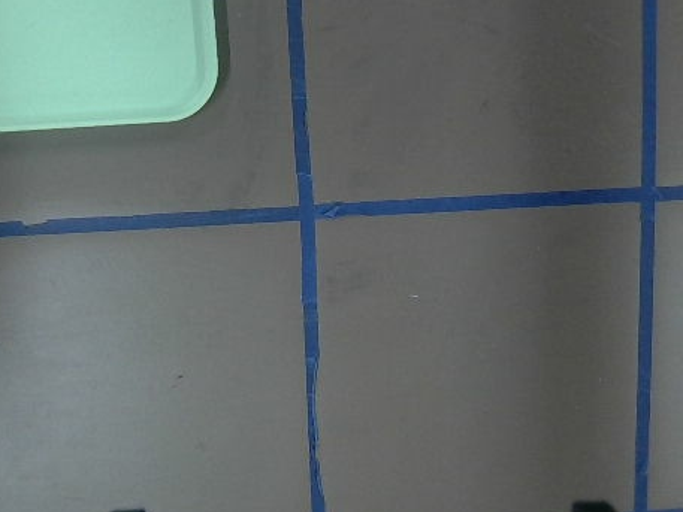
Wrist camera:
Input: Estimate depth: the spot at pixel 395,463. Use a full sentence.
Output: The camera sees the spot at pixel 395,463 at a depth of 50.6 cm.
Input: How far does the camera sit from the spot at pixel 174,47? Use a full sentence.
Output: The camera sees the spot at pixel 174,47 at a depth of 45.3 cm.
Input: how far is it the spot at pixel 174,47 to the spot at pixel 453,299
Use a full sentence.
Output: A string stretched from the spot at pixel 174,47 to the spot at pixel 453,299 would measure 25.6 cm.
Input: Find the real distance, not the image one, between the spot at pixel 289,41 and the spot at pixel 449,108. Use a full sentence.
Output: The distance from the spot at pixel 289,41 to the spot at pixel 449,108 is 11.7 cm.
Input: Camera distance of the spot at pixel 453,299? Use a full sentence.
Output: The depth of the spot at pixel 453,299 is 49.5 cm.
Input: What's the depth to the spot at pixel 221,479? Use a full sentence.
Output: The spot at pixel 221,479 appears at a camera distance of 49.4 cm.
Input: Please tell me the depth of the spot at pixel 190,51 as seen from the camera. Use a full sentence.
Output: The distance from the camera to the spot at pixel 190,51 comes out to 45.4 cm.
Input: For this image, determine the depth of the spot at pixel 449,108. Use a full sentence.
Output: Looking through the camera, the spot at pixel 449,108 is about 47.9 cm away.
